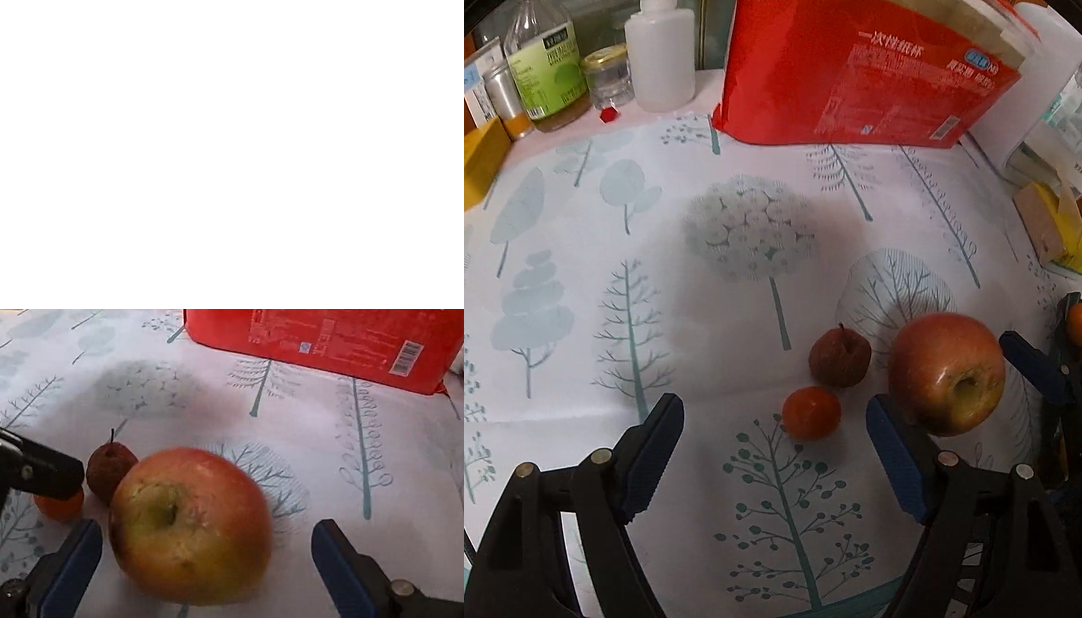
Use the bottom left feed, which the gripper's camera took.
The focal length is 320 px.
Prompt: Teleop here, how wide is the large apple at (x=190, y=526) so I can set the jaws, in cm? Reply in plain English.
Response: The width across the large apple at (x=190, y=526) works out to 6 cm.

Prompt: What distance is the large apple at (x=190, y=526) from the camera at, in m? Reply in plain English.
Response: The distance from the camera to the large apple at (x=190, y=526) is 0.10 m.

